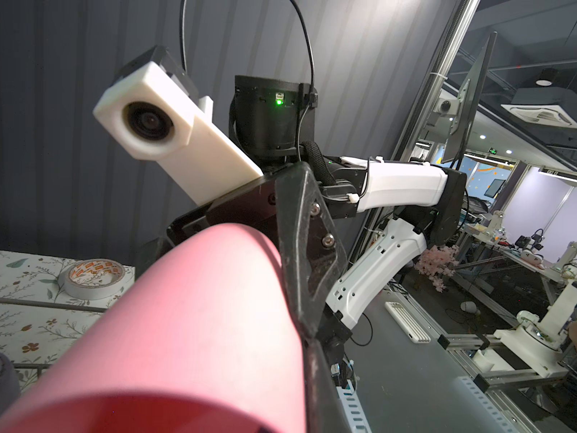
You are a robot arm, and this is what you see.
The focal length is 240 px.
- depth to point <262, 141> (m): 0.211
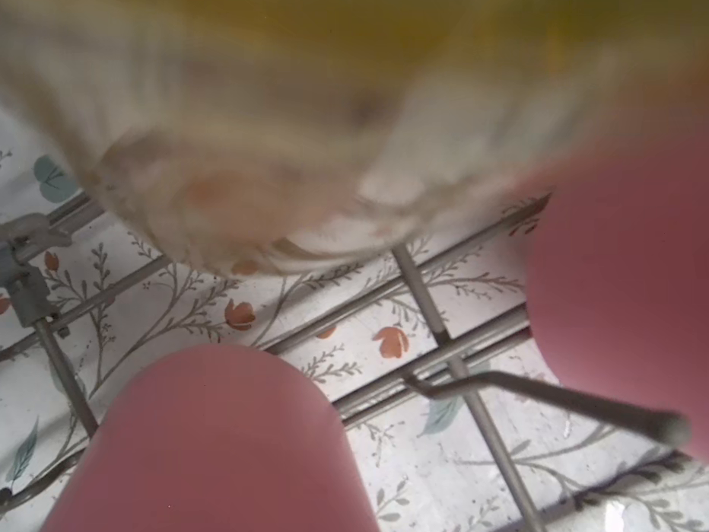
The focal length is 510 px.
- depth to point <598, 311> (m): 0.130
